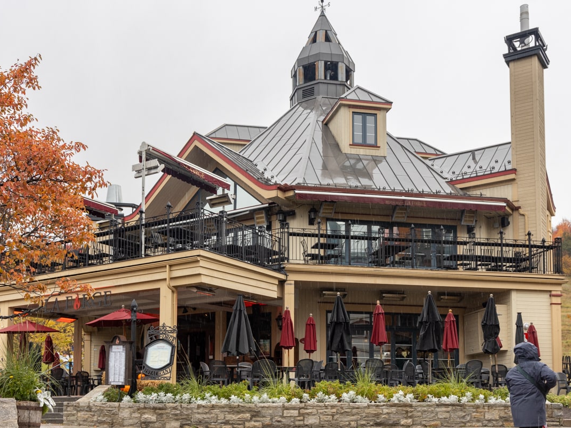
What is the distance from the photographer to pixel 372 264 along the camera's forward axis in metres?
18.8

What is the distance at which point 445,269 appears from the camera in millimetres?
19027

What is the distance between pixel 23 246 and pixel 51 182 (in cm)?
112

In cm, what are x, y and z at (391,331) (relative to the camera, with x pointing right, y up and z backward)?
(297, -330, -2025)

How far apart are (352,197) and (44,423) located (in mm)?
9378

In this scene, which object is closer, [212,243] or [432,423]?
[432,423]

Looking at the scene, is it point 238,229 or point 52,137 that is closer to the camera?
point 52,137

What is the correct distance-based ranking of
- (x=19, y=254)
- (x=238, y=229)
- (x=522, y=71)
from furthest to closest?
(x=522, y=71) → (x=238, y=229) → (x=19, y=254)

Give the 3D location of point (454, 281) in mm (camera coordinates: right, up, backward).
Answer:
(4353, -1734, -18731)

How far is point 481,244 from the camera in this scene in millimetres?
18704

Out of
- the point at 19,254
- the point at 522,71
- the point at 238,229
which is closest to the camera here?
the point at 19,254

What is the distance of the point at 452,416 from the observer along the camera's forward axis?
41.6ft

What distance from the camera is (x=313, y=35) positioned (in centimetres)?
2749

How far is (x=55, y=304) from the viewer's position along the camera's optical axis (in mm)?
17809

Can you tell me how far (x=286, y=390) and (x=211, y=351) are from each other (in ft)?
27.5

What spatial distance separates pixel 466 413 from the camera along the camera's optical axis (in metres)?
12.7

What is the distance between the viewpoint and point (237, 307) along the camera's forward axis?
15.1m

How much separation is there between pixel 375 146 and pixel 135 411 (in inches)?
496

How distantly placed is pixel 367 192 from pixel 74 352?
10.8m

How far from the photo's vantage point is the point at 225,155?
21005 mm

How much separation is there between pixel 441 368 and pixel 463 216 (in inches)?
195

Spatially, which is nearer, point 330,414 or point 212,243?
point 330,414

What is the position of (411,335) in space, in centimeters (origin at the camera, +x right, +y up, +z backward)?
(354, -341, -2043)
